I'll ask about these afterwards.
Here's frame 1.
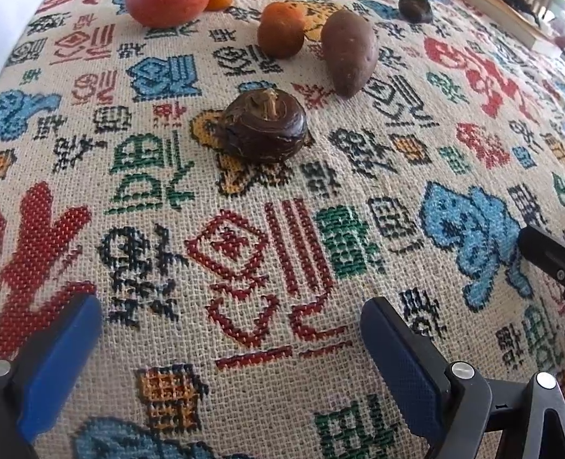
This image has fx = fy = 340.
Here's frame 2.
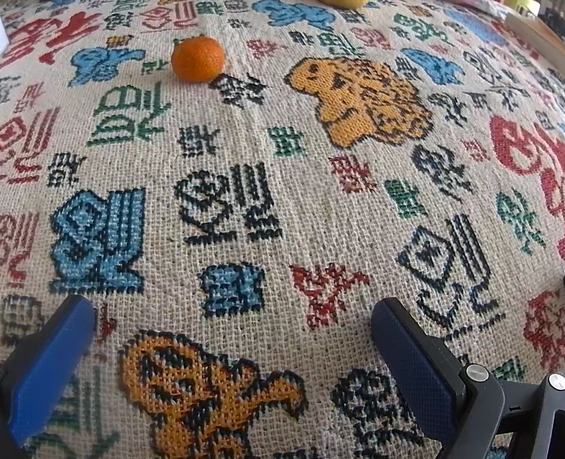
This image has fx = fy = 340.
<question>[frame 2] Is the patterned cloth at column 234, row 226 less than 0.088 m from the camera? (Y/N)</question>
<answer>N.</answer>
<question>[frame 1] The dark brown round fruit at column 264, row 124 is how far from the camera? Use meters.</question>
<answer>0.136 m.</answer>
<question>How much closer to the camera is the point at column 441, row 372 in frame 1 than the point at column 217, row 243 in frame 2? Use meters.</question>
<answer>0.050 m.</answer>
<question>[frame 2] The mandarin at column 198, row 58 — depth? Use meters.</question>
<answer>0.165 m.</answer>
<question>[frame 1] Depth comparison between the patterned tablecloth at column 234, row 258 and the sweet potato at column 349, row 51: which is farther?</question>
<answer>The sweet potato.</answer>
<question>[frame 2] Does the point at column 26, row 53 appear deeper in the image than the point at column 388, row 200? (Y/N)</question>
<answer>Y.</answer>
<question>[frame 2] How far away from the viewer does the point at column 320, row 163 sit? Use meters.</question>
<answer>0.153 m.</answer>
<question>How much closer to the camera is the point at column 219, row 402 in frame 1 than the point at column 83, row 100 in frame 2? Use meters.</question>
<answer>0.066 m.</answer>
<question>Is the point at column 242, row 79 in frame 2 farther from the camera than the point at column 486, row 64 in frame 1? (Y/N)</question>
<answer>N.</answer>
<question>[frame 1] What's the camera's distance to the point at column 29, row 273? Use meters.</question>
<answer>0.105 m.</answer>
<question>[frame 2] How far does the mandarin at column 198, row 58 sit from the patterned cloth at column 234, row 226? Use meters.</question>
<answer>0.103 m.</answer>
